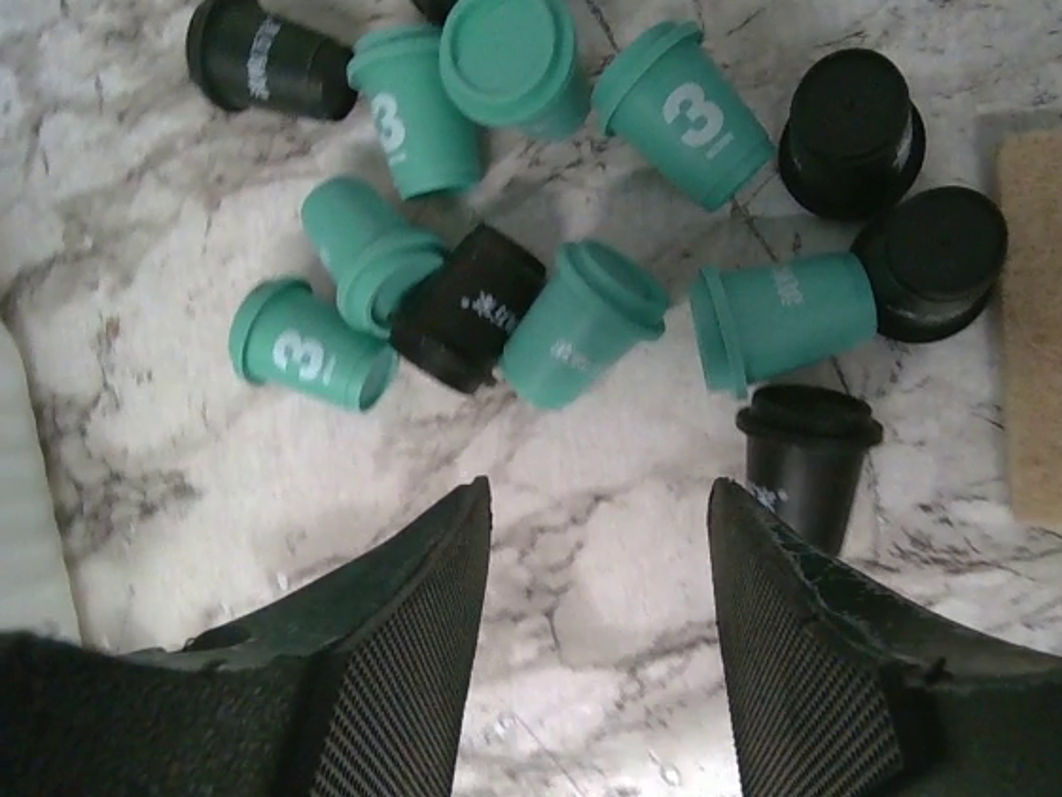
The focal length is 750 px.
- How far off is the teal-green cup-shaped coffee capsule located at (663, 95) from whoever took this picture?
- 18.5 centimetres.
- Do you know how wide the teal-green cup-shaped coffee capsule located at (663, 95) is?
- 2.8 centimetres.
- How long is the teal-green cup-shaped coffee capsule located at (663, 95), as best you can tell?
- 4.4 centimetres.
